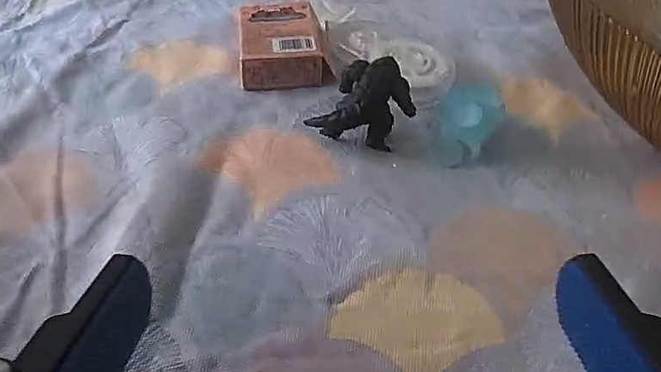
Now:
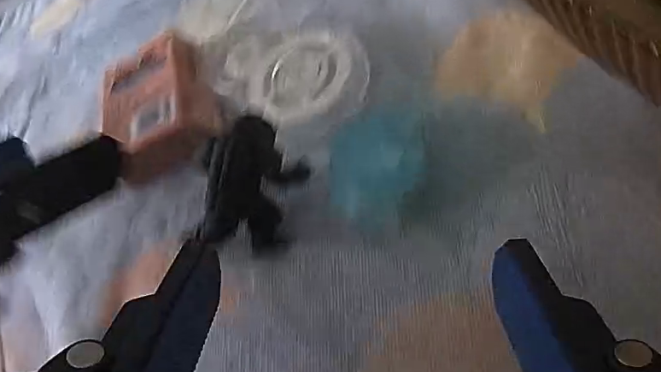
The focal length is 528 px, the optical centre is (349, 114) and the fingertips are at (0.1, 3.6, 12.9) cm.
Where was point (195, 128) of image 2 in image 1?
[325, 63]
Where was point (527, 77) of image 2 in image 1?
[551, 117]
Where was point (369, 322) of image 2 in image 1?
[444, 208]
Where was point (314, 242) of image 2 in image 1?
[404, 156]
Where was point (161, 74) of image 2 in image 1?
[302, 22]
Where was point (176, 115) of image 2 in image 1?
[316, 48]
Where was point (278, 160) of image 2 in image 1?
[404, 92]
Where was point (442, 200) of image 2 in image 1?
[496, 156]
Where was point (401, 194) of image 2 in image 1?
[480, 139]
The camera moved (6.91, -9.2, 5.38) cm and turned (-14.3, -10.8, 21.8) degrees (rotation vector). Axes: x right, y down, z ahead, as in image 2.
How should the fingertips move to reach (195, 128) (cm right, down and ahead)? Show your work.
Match in image 1: (325, 63)
Lens distortion: small
With the camera's turn undone = (325, 63) rotated by (14.3, 10.8, -21.8) degrees = (380, -80)
Parallax in y = -80 - 128 = -208 px
Pixels from centre = -80 - 114 = -194 px
Depth = (focal length × move down - pixels from centre × move ahead) / parallax = (528 × (-9.2) - (-194) × 5.38) / (-208) = (-4857.6 - (-1043.72)) / (-208) = -3813.88 / (-208) = 18.3 cm
Right of the camera = (x - centre x) × depth / focal length = (195 - 349) × 18.3 / 528 = -5.3 cm
Down from the camera = (y - centre y) × depth / focal length = (128 - 114) × 18.3 / 528 = 0.5 cm
Offset = (right, down, depth) - fingertips = (-5.3, 0.5, 18.3) - (0.1, 3.6, 12.9) = (-5.4, -3.1, 5.4) cm
Between the fingers? no
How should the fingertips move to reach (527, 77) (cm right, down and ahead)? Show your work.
Match in image 1: (551, 117)
Lens distortion: small
With the camera's turn undone = (551, 117) rotated by (14.3, 10.8, -21.8) degrees = (645, -130)
Parallax in y = -130 - 77 = -207 px
Pixels from centre = -130 - 114 = -244 px
Depth = (focal length × move down - pixels from centre × move ahead) / parallax = (528 × (-9.2) - (-244) × 5.38) / (-207) = (-4857.6 - (-1312.72)) / (-207) = -3544.88 / (-207) = 17.1 cm
Right of the camera ≈ 6.0 cm
Down from the camera ≈ -1.2 cm
Offset = (right, down, depth) - fingertips = (6.0, -1.2, 17.1) - (0.1, 3.6, 12.9) = (5.9, -4.8, 4.2) cm
Between the fingers? no
